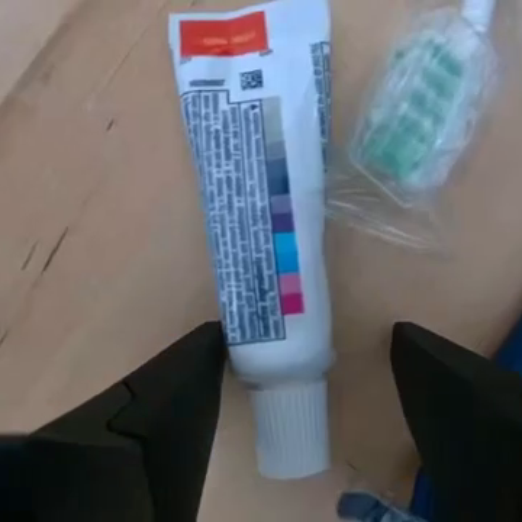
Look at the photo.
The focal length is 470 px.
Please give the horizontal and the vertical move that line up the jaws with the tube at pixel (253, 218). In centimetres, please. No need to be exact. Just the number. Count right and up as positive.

(-1, 3)

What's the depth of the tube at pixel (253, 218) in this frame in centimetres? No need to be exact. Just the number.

9

